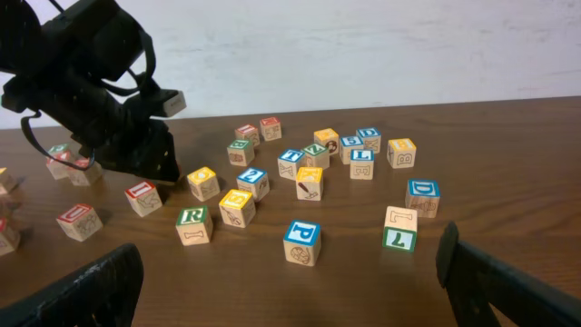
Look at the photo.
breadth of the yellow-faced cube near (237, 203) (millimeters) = 44
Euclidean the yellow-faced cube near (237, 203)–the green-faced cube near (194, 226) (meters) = 0.05
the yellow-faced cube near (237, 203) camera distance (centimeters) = 33
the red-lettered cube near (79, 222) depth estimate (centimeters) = 34
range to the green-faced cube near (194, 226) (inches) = 12
